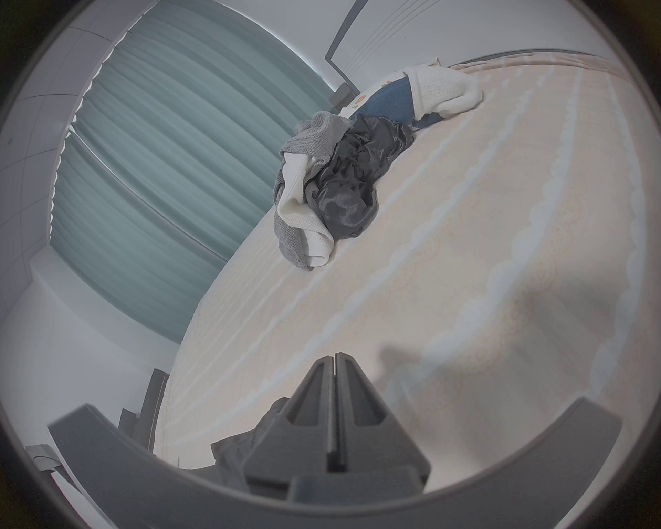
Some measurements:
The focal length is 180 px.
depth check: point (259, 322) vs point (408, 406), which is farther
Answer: point (259, 322)
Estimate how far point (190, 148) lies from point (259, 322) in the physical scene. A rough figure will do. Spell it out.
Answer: sixty-two inches
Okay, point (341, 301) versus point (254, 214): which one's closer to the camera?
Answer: point (341, 301)
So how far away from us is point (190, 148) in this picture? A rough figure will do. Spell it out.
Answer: forty inches
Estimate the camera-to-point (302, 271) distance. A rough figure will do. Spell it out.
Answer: ten inches
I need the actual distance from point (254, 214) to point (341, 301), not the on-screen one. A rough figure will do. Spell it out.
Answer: fifty-nine inches
